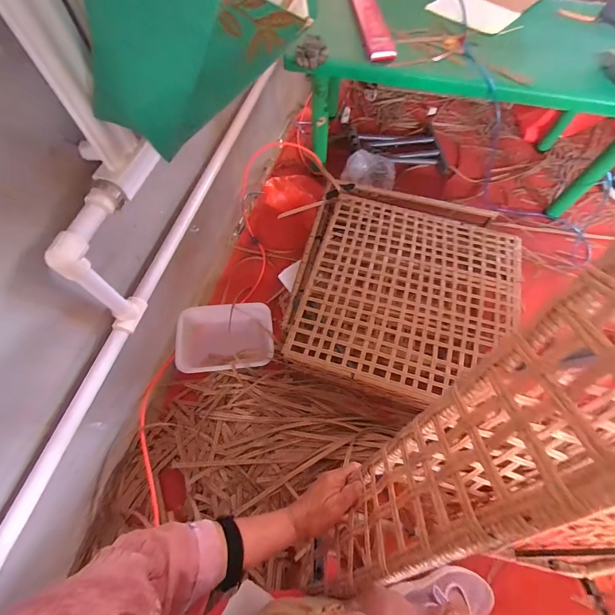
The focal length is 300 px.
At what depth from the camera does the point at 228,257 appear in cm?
108.4

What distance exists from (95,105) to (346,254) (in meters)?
0.661

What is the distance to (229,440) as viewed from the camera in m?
0.794

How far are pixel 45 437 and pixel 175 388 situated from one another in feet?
1.040

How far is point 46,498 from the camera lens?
1.648 ft

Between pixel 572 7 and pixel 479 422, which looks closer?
pixel 479 422

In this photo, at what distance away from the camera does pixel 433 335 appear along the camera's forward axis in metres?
0.814

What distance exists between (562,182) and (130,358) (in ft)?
5.498

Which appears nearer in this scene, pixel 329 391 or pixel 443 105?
pixel 329 391

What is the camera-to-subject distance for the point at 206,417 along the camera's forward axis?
79.2 centimetres

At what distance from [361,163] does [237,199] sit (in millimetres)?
501

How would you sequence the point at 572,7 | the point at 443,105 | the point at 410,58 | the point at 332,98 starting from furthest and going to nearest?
the point at 443,105 → the point at 332,98 → the point at 572,7 → the point at 410,58

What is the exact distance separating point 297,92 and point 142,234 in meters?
1.170

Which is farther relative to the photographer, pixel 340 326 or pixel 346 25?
pixel 346 25

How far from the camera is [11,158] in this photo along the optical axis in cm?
43.7

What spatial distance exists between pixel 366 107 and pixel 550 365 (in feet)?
5.137

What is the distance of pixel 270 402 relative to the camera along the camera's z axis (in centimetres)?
83.7

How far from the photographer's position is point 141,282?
2.114 ft

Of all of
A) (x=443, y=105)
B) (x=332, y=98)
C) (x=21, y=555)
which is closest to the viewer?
(x=21, y=555)

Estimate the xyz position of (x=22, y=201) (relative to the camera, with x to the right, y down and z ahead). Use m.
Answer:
(-0.437, -0.163, 0.461)

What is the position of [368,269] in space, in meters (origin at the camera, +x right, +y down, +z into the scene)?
(0.182, -0.114, 0.893)

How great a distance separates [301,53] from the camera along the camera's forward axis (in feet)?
2.801

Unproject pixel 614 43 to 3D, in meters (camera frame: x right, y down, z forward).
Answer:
(0.893, -0.769, 0.875)
